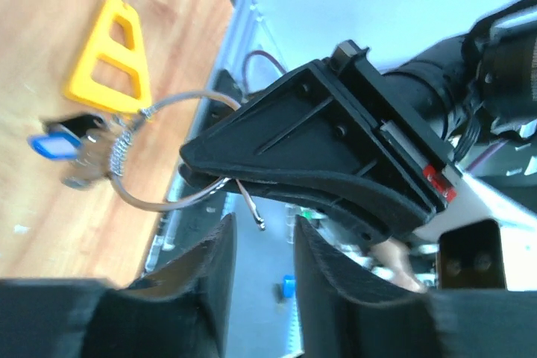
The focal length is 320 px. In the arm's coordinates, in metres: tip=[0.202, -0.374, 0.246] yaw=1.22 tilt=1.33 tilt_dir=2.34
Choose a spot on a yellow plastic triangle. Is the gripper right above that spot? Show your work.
Yellow plastic triangle: at (84, 91)
Where the gripper would land: (13, 224)
Error right in the image ≈ 0.037 m
Error up in the image ≈ 0.130 m
Image right, in the arm's axes = (cos(yaw), sin(yaw)) = (cos(1.22), sin(1.22)) = (0.344, 0.939)
Image up, in the arm's axes = (-sin(yaw), cos(yaw)) = (-0.939, 0.344)
Move = error right × image right + error up × image up = 0.037 × (0.344, 0.939) + 0.130 × (-0.939, 0.344) = (-0.109, 0.079) m
Target = tip + move = (0.202, -0.374) + (-0.109, 0.079) = (0.093, -0.295) m
Length of the move = √((-0.109)² + 0.079²) = 0.135 m
Lined up (within 0.02 m)? 0.135 ≥ 0.02, so no
